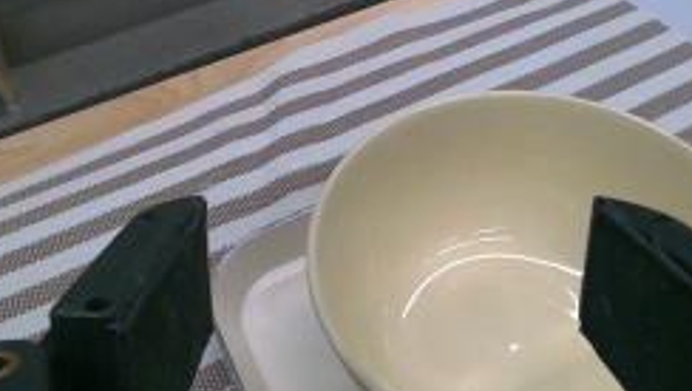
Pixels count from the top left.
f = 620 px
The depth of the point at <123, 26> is 146.5 centimeters.
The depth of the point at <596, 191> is 20.2 centimeters.
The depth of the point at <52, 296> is 24.1 centimeters.
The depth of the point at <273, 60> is 35.4 centimeters.
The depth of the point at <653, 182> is 18.8 centimeters.
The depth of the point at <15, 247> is 25.7 centimeters.
